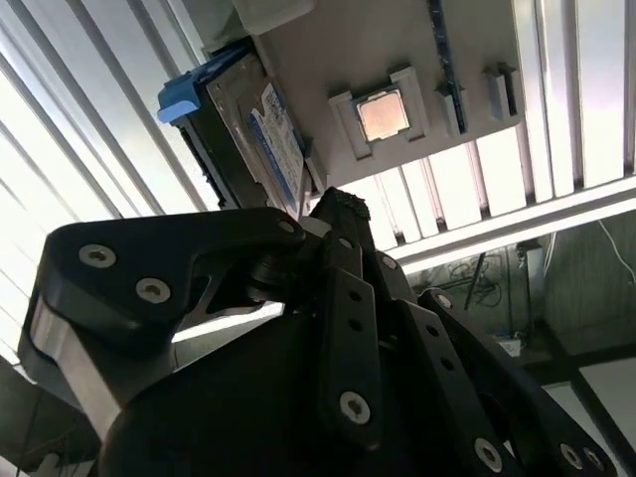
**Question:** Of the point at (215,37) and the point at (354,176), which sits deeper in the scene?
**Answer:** the point at (354,176)

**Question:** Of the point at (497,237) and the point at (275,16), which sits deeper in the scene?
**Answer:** the point at (497,237)

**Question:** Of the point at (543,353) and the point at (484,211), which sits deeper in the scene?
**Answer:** the point at (543,353)

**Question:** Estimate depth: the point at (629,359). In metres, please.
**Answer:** 1.497m

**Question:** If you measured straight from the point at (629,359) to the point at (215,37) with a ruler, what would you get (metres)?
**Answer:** 1.868m

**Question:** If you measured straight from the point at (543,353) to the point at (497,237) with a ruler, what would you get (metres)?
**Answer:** 1.510m

